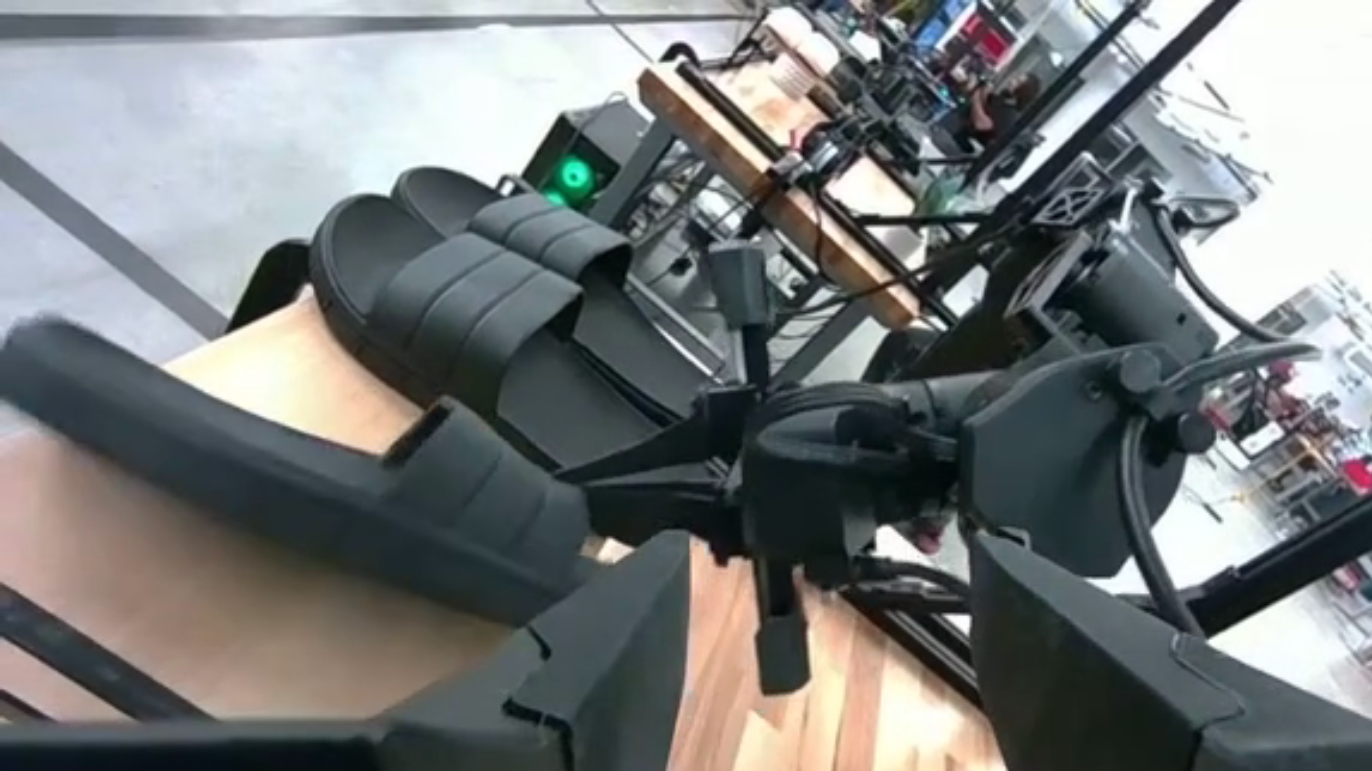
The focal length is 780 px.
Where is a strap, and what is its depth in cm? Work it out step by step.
Pixel: (523, 223)
Edges: (492, 206), (625, 271)
Size in pixels = √((625 - 492)² + (271 - 206)²) = 148 px
Actual size ≈ 9.2 cm
Depth = focal length · actual size / size in pixels = 780 · 9.2 / 148 = 48.5 cm
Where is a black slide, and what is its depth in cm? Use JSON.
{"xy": [439, 515], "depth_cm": 32.0}
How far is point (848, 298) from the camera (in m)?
1.78
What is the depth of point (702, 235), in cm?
280.7
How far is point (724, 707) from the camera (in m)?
0.61
